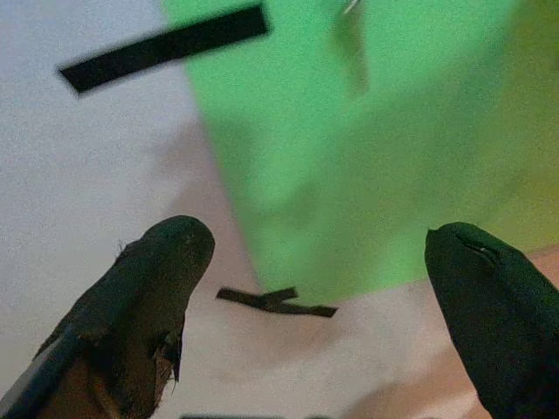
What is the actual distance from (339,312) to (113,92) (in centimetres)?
29.0

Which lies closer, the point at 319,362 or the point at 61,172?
the point at 61,172

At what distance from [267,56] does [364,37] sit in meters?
0.058

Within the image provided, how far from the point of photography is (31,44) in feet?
0.593

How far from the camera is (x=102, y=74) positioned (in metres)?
0.196

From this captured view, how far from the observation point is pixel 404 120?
0.247 metres

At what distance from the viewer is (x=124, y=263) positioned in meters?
0.072

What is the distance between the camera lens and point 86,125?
0.211 meters

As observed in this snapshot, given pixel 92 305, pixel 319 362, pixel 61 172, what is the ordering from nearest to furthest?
1. pixel 92 305
2. pixel 61 172
3. pixel 319 362

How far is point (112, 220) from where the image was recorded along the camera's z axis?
0.838ft

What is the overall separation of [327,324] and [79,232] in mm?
258

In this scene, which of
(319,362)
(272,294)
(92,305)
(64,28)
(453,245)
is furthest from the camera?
(319,362)

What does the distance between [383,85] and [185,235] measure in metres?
0.188

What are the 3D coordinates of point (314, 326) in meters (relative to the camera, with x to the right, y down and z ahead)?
(0.034, 0.128, 0.383)

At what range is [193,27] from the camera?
19.1 centimetres

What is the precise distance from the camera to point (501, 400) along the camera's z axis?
6.5 cm

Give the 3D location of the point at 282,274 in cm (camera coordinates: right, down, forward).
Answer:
(0.0, 6.0, 32.1)

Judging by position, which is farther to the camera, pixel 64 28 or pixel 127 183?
pixel 127 183

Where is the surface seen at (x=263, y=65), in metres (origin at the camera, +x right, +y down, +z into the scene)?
(-0.012, -0.084, 0.209)

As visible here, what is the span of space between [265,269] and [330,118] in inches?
5.72

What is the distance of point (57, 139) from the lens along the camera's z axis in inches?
8.40

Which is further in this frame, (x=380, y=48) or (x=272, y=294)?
(x=272, y=294)

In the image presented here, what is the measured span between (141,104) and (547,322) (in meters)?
0.214
